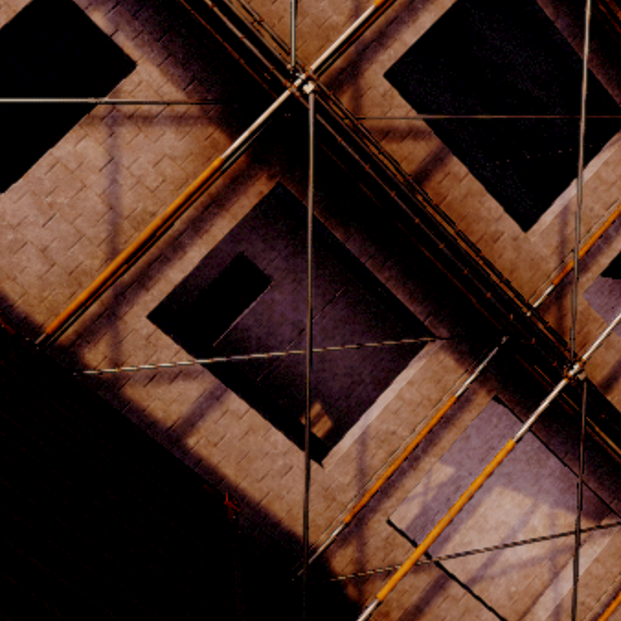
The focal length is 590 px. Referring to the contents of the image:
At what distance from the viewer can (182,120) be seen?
6.63 meters

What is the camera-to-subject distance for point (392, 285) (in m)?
7.34

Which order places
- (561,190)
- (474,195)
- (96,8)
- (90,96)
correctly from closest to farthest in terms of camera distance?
(96,8) < (474,195) < (561,190) < (90,96)

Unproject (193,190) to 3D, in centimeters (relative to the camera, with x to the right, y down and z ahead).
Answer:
(-98, -105, 508)

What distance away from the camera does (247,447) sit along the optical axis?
24.2ft

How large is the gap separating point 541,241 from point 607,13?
125 inches

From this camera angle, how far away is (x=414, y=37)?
6863 millimetres

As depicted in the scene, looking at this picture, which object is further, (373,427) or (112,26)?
(373,427)

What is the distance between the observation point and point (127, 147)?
659cm

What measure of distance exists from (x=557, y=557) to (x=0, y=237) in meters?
9.15

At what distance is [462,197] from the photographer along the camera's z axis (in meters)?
7.29

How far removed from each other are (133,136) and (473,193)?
414cm

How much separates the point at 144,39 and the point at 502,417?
413 inches

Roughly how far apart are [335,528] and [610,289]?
29.8ft

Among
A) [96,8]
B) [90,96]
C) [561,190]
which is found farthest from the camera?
[90,96]

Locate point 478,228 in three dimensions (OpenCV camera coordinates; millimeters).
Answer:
(2203, -1082, 7399)

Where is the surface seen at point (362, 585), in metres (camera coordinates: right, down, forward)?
(0.72, 3.51, 7.94)

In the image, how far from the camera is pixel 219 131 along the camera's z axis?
6.71 metres

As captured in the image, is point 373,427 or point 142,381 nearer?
point 142,381

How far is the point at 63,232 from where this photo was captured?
6643mm

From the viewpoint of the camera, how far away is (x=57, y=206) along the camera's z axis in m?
6.59

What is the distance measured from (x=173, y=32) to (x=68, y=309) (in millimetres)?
3405

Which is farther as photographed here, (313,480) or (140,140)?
(313,480)
